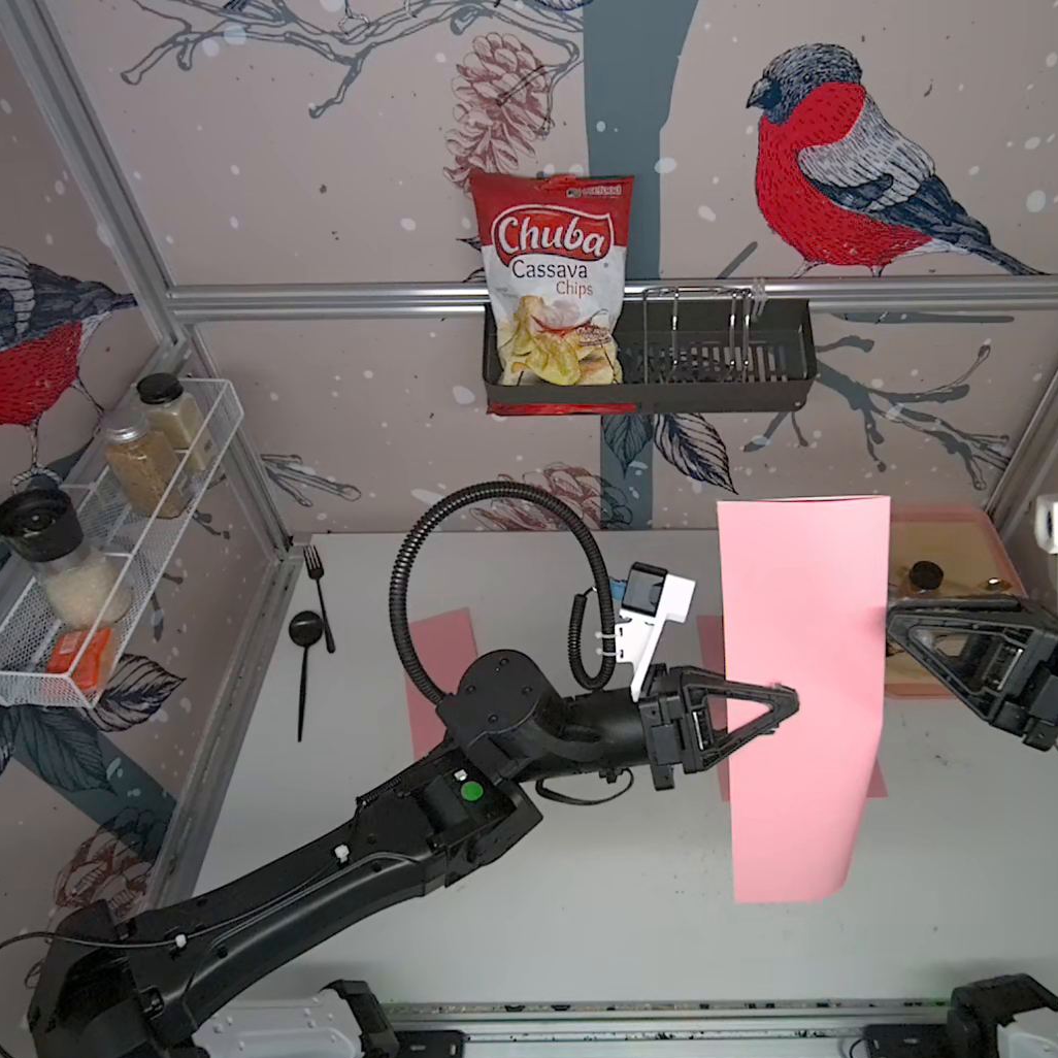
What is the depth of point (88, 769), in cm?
82.9
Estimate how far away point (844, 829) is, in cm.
54.0
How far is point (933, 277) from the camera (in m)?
0.97
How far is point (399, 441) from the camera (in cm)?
116.2
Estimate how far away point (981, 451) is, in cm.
120.2
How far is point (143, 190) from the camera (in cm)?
85.6
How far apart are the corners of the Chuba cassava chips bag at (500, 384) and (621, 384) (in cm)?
14.4
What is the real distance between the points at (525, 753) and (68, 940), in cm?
27.1
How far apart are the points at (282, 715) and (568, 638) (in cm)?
60.6
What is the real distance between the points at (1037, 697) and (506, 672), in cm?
31.2
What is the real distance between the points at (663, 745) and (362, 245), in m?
0.76
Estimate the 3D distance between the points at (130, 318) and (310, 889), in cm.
79.9
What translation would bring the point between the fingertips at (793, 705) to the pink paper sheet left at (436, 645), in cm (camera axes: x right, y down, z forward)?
-37.4, -0.4, 58.2
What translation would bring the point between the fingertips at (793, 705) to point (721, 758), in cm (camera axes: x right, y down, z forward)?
-5.1, 3.6, -0.4
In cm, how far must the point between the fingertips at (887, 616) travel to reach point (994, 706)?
8.0
